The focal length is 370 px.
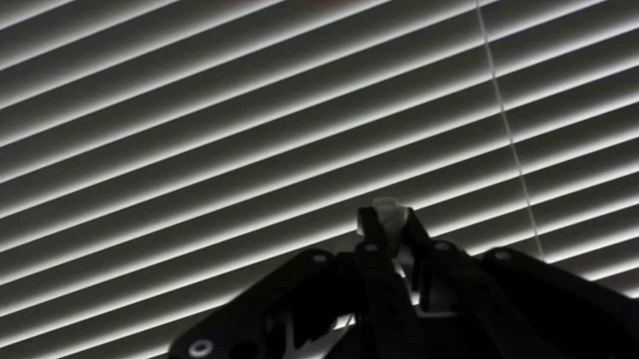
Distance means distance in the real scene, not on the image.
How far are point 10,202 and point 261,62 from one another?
0.322m

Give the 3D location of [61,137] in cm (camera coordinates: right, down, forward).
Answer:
(-27.7, -4.7, 39.0)

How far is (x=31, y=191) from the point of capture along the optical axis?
1.328 ft

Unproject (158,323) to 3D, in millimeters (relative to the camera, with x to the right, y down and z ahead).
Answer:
(-195, 168, 436)

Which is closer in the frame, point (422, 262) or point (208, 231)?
point (422, 262)

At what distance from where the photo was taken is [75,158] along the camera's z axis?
395mm

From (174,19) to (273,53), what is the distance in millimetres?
101

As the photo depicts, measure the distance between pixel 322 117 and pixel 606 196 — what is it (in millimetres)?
323

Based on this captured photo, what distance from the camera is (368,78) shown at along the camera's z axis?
0.372 m

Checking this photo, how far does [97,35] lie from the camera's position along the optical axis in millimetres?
363

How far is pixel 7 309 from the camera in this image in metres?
0.436

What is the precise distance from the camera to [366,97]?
376 mm

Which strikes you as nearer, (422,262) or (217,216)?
(422,262)

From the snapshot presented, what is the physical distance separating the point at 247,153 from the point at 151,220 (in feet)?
0.443

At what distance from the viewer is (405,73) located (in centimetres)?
37.1

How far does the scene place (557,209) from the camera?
15.96 inches

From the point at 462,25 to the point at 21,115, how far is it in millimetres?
461

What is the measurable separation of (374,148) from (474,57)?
0.442 ft

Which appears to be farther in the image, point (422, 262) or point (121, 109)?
point (121, 109)

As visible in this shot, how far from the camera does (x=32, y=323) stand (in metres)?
0.439

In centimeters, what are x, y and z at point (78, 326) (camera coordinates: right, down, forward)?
(-29.2, 17.4, 43.8)
